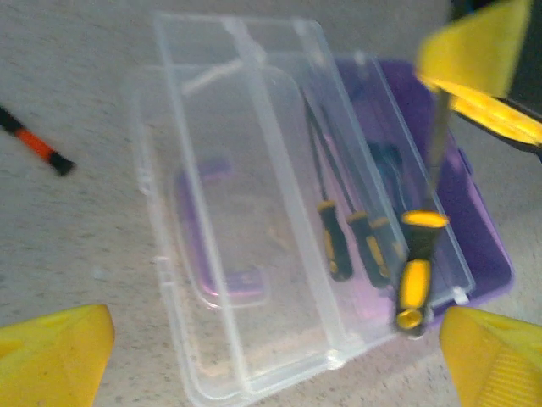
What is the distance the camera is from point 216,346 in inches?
10.76

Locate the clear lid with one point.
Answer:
(236, 212)

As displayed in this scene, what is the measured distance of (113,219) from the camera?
0.280 meters

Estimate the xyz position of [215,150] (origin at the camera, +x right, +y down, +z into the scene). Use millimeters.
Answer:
(-56, -53, 334)

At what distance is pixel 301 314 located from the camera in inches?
12.10

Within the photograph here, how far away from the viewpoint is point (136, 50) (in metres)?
0.343

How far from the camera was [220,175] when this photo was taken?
12.86 inches

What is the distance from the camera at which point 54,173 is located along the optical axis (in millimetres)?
276

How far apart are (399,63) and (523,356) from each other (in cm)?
37.0

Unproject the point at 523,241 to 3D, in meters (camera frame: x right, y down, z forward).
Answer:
(0.346, 0.052, 0.445)

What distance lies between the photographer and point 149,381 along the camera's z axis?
0.250 meters

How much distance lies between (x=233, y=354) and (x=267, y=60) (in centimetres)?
22.3

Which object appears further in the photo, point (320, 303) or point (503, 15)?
point (320, 303)

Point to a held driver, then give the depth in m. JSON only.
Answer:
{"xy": [414, 275], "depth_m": 0.152}

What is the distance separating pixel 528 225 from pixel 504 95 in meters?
0.450

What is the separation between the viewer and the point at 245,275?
0.300m

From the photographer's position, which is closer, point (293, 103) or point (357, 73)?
point (293, 103)

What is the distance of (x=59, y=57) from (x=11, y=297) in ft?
0.725

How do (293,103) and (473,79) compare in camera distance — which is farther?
(293,103)
